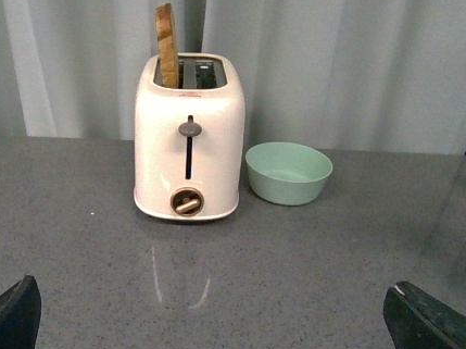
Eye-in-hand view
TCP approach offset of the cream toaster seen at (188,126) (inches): 14.0
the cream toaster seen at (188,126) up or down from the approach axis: down
